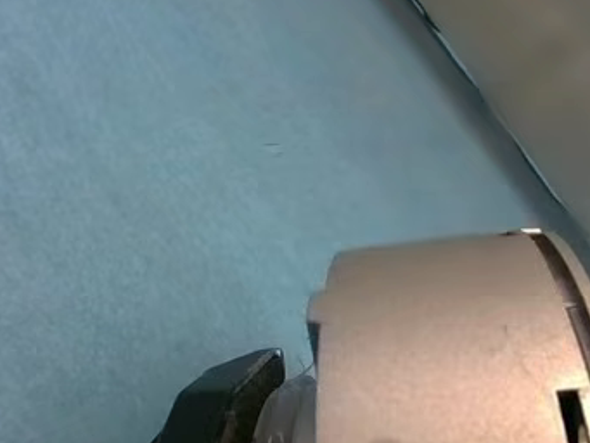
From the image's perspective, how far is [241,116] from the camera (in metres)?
0.21

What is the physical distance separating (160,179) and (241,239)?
0.95 inches

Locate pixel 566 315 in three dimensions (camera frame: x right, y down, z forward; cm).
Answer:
(2.9, 1.0, 6.9)

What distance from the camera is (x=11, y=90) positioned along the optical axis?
145 mm

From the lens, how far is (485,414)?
64 millimetres

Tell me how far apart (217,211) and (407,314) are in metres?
0.10

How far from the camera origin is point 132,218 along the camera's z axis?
5.79 inches

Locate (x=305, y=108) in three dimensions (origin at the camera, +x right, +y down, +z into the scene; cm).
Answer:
(0.4, -4.0, 24.4)

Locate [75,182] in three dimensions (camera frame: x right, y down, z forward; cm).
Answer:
(-4.3, -0.7, 14.2)

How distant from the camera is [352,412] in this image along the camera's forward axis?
66 mm

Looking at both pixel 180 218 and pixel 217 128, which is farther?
pixel 217 128

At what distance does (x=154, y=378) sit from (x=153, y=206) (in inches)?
1.65

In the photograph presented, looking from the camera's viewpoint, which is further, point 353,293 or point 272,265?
point 272,265

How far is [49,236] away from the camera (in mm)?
128

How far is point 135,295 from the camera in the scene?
13.4cm

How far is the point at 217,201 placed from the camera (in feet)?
0.56

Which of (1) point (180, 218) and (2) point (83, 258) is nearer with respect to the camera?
(2) point (83, 258)

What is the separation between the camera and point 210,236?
16.2cm

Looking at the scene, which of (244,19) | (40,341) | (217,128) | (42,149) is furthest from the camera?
(244,19)

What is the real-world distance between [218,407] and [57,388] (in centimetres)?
4.3

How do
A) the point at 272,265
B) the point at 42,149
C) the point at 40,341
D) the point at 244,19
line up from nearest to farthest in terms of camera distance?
the point at 40,341
the point at 42,149
the point at 272,265
the point at 244,19

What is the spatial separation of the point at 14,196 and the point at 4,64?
0.113ft

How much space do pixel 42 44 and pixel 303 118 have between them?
0.10 metres
